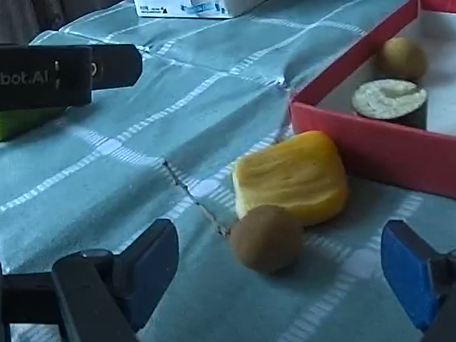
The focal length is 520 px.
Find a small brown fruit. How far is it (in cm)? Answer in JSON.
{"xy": [264, 239], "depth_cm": 18.6}
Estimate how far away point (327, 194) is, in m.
0.21
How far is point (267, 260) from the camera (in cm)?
18.5
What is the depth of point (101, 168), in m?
0.28
